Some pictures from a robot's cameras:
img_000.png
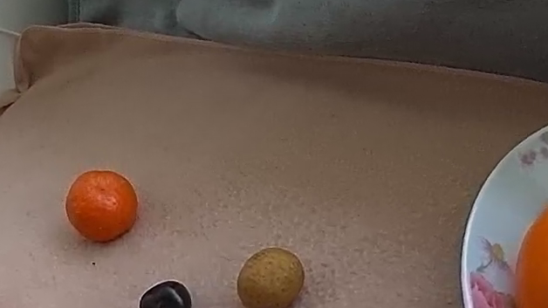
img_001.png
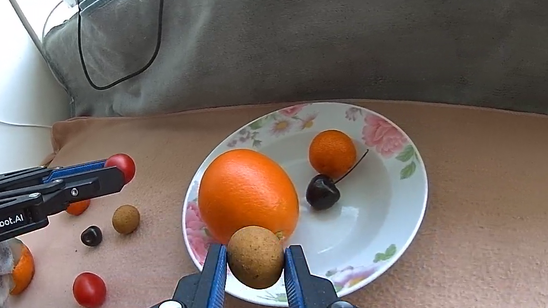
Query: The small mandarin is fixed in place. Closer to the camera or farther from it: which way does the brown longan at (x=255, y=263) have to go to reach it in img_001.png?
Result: Farther
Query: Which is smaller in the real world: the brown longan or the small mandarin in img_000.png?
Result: The brown longan
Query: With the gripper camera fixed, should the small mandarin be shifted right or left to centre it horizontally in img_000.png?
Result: Right
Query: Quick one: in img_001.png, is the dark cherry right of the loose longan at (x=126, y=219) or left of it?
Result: Right
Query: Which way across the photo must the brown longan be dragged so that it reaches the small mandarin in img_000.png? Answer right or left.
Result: Left
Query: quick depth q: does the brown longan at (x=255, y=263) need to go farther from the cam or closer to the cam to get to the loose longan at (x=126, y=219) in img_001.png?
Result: Farther
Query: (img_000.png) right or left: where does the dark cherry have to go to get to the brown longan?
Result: Right
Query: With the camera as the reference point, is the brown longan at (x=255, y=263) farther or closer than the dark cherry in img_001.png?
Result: Closer
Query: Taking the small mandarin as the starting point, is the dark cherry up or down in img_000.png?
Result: Down
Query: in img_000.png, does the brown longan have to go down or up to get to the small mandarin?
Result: Up
